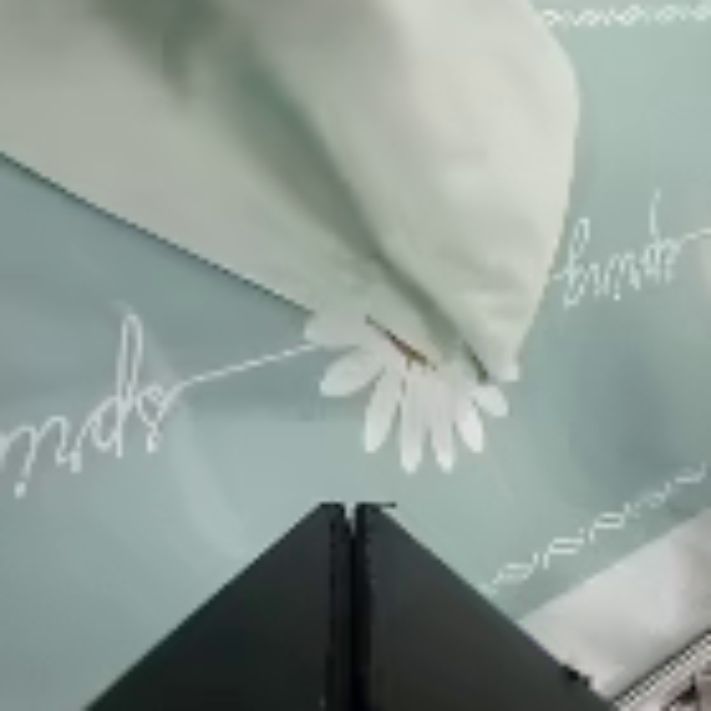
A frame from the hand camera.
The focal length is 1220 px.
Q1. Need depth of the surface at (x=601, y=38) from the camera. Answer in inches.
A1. 23.2

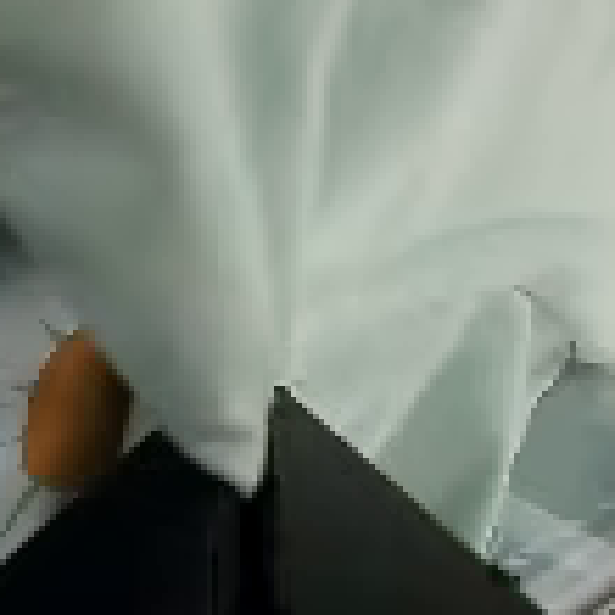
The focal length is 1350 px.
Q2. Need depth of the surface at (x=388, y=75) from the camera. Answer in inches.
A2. 8.5

